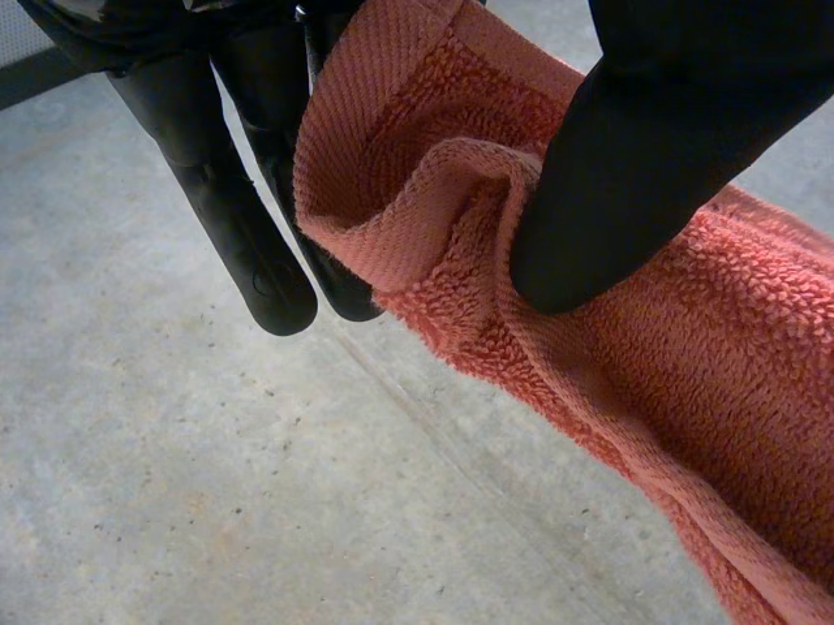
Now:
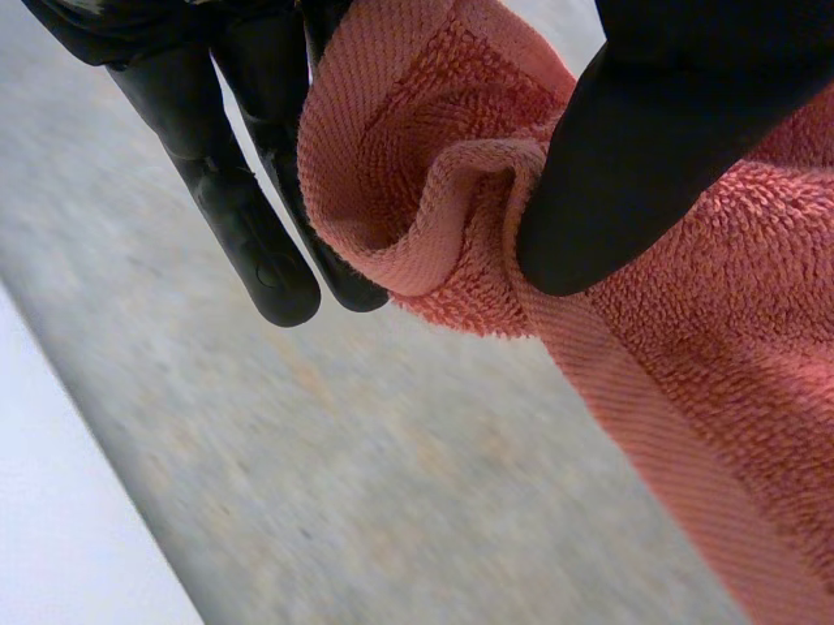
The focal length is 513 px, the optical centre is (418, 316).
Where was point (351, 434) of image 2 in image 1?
out of view
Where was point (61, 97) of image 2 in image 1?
[47, 354]
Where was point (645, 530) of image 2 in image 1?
out of view
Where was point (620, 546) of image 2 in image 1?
out of view
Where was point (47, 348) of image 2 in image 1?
out of view
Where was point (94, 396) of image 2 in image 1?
out of view
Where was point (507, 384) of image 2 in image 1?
out of view
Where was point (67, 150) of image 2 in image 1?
[44, 407]
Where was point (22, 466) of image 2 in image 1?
out of view
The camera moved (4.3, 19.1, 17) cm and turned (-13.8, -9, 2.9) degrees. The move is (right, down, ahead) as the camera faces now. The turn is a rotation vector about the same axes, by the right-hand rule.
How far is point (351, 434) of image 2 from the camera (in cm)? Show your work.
Same point in image 1: out of view, so can't triangulate
Estimated depth ≈ 51.5 cm
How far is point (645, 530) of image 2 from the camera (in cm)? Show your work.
Same point in image 1: out of view, so can't triangulate
Estimated depth ≈ 44.9 cm
